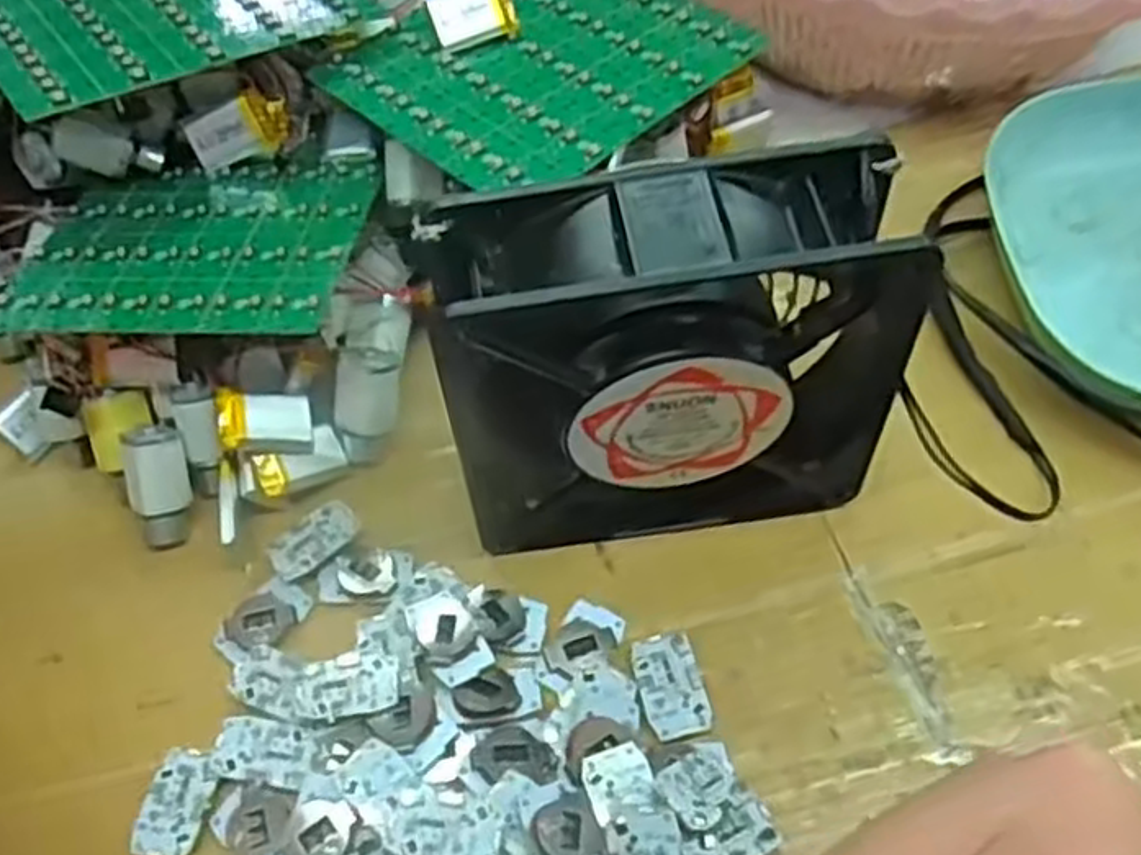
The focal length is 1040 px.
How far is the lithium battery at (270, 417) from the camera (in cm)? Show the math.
Edges: (217, 420), (313, 422)
Physical size ≈ 3.1 cm
Apparent size = √((313 - 217)² + (422 - 420)²) = 96 px
Distance from the camera = focal length × physical size / apparent size = 1040 × 3.1 / 96 = 33.6 cm
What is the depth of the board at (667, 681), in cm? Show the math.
Edges: (657, 635), (685, 739)
Physical size ≈ 3.1 cm
Apparent size = √((685 - 657)² + (739 - 635)²) = 108 px
Distance from the camera = focal length × physical size / apparent size = 1040 × 3.1 / 108 = 29.9 cm
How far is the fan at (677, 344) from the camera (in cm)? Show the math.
Edges: (428, 345), (943, 269)
Physical size ≈ 14.3 cm
Apparent size = √((943 - 428)² + (345 - 269)²) = 521 px
Distance from the camera = focal length × physical size / apparent size = 1040 × 14.3 / 521 = 28.5 cm
